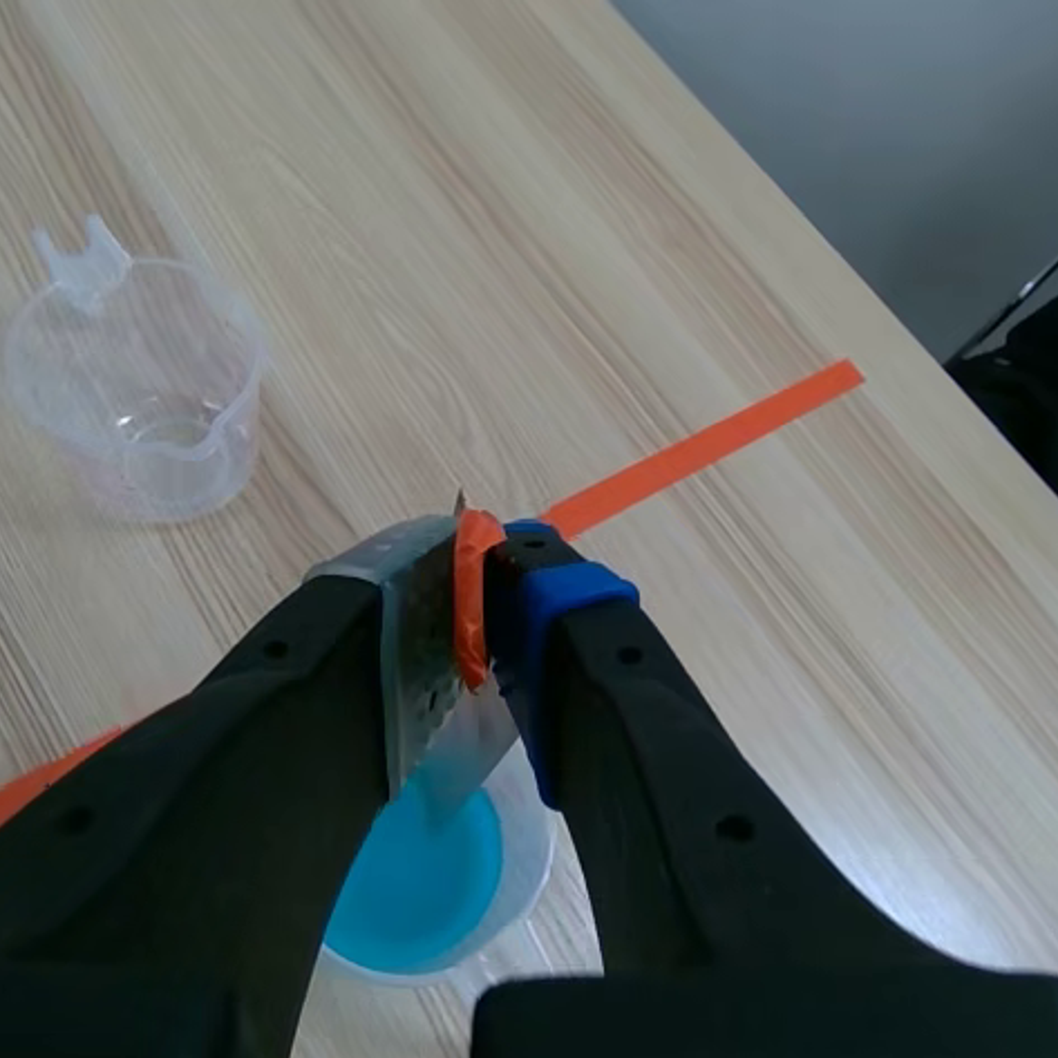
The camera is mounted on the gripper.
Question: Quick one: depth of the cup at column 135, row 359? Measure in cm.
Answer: It's about 39.6 cm away.

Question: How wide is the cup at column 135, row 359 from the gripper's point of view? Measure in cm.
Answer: That'd be about 9.6 cm.

